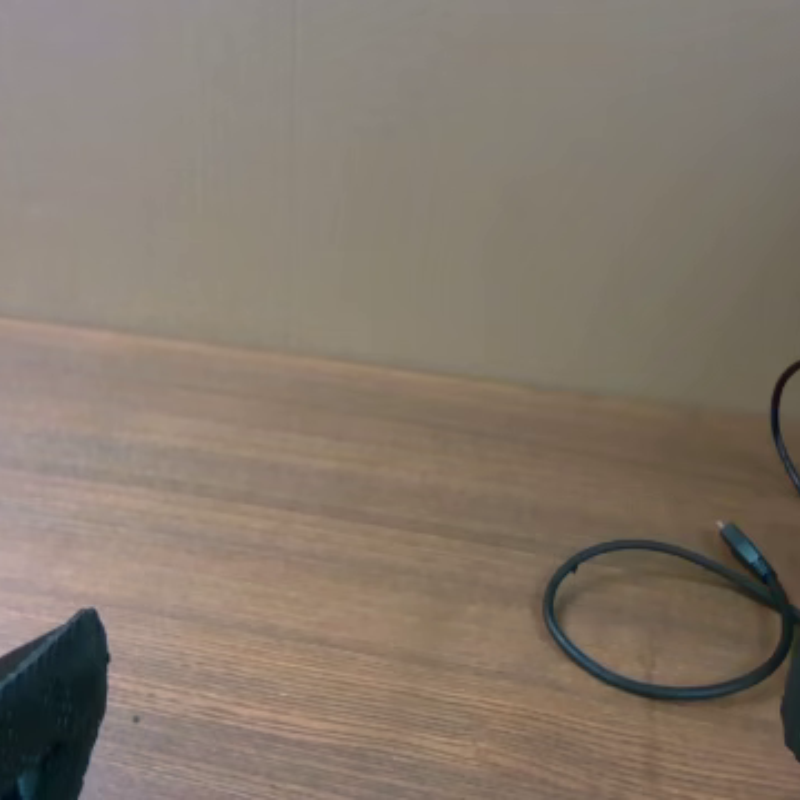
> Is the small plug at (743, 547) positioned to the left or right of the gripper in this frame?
Right for the small plug at (743, 547).
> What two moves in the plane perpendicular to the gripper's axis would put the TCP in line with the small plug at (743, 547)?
Move the gripper 16.6 centimetres to the right and 18.3 centimetres down.
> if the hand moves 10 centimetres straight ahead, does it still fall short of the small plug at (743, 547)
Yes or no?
Yes.
